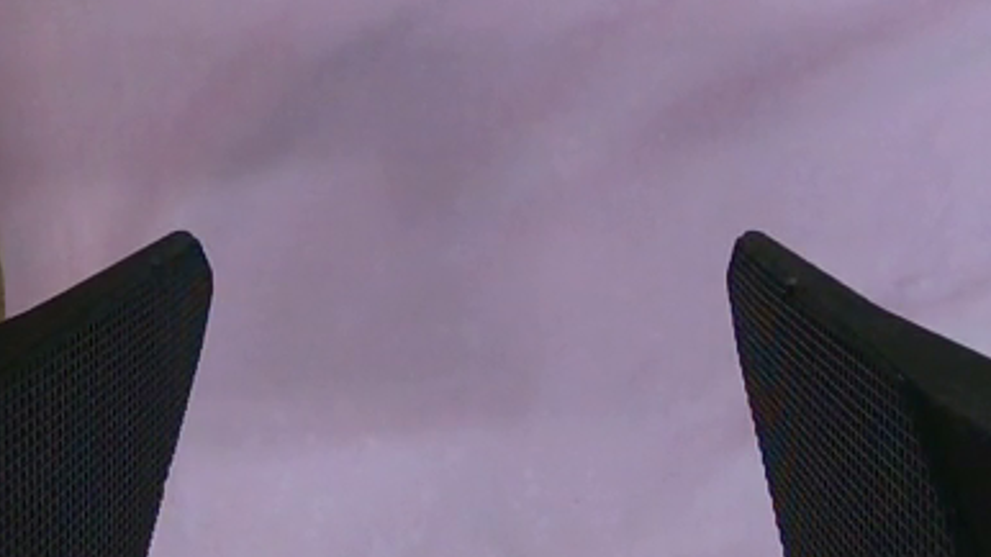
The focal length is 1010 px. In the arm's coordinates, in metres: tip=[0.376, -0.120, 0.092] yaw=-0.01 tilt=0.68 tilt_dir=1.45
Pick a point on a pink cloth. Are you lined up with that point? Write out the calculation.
Pink cloth: at (465, 65)
Spot straight below the gripper: (447, 149)
Gap right in the picture: about 0.005 m
Gap up in the picture: about 0.018 m
Picture right, in the arm's axes = (cos(yaw), sin(yaw)) = (cos(-0.01), sin(-0.01)) = (1.000, -0.010)
Picture up, in the arm's axes = (-sin(yaw), cos(yaw)) = (0.010, 1.000)
Move = gap right * picture right + gap up * picture up = 0.005 * (1.000, -0.010) + 0.018 * (0.010, 1.000) = (0.005, 0.018) m
Goal = tip + move = (0.376, -0.120) + (0.005, 0.018) = (0.381, -0.102) m
Distance to move = sqrt(0.005^2 + 0.018^2) = 0.019 m
Lined up (within 0.02 m)? 0.019 < 0.02, so yes
